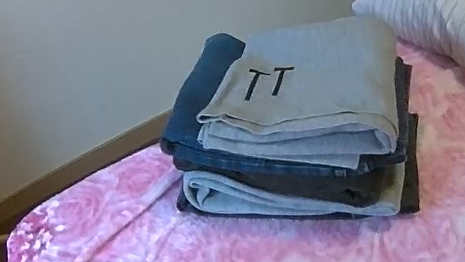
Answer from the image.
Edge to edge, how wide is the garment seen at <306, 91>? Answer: Around 211 mm.
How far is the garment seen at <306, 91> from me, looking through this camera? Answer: Around 577 mm.
